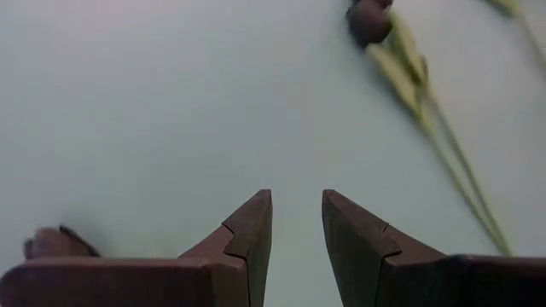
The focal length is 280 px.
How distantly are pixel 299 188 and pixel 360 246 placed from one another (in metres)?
0.16

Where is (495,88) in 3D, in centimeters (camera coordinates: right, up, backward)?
(26.9, 8.2, -33.3)

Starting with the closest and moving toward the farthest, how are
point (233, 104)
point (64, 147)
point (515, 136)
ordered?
point (64, 147)
point (233, 104)
point (515, 136)

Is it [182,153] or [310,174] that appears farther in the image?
[310,174]

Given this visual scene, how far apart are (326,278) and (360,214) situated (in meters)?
0.17

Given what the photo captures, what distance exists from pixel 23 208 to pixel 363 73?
291 millimetres

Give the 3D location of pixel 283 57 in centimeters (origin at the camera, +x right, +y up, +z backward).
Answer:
(0.8, 8.9, -25.1)

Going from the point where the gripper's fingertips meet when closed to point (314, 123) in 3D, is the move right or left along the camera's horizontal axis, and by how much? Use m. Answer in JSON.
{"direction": "right", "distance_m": 0.025}

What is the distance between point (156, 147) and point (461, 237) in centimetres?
29.8

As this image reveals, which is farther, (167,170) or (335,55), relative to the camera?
(335,55)

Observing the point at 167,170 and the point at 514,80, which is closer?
the point at 167,170

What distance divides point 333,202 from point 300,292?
6.16 inches

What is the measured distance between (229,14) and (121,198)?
6.96 inches

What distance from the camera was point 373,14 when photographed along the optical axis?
25.8 centimetres

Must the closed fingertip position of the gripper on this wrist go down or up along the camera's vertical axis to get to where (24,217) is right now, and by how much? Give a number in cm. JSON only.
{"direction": "down", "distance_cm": 2.0}

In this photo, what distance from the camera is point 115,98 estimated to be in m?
0.20

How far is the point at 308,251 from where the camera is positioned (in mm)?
225

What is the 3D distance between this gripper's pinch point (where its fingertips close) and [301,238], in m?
0.13

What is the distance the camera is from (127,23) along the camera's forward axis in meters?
0.21

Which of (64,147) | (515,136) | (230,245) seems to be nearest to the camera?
(230,245)

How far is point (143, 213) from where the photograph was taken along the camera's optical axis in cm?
19.4

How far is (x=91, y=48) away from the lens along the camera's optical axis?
0.20 metres

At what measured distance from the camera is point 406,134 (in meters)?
0.28

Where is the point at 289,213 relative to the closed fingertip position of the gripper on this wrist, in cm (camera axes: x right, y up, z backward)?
(0.2, -2.8, -11.6)

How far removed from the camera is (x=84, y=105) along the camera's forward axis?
195mm

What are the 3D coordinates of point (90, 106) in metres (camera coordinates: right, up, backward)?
(-0.131, 0.036, -0.196)

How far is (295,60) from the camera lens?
255mm
